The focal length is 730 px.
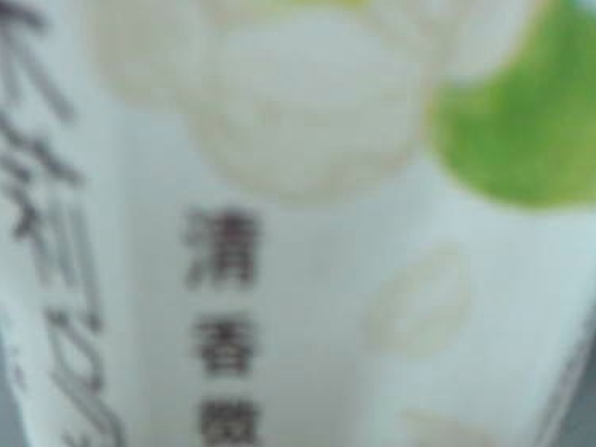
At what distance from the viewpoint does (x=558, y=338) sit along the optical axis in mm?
65

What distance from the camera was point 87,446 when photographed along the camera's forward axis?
6.6 centimetres

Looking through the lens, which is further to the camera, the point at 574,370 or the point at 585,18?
the point at 574,370

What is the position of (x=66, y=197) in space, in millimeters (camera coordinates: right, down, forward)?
(-17, -2, 53)

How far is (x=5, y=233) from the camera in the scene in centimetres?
5.8

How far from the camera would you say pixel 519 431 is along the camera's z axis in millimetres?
68

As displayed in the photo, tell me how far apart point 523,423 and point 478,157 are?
29 mm

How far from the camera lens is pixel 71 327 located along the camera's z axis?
6.0 cm

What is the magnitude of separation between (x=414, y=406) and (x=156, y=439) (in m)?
0.022

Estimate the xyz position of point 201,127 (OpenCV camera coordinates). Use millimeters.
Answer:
(-6, -6, 48)

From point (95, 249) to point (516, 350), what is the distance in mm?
36

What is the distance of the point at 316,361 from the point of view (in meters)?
0.056

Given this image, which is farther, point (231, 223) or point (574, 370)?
point (574, 370)

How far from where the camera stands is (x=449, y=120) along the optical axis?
5.2cm

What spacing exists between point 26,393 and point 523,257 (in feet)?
0.156

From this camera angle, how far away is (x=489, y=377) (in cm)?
6.3

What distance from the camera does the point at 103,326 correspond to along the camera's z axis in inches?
2.28

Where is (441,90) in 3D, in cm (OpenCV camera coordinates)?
(1.0, -0.9, 5.1)

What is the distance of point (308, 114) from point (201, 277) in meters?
0.014
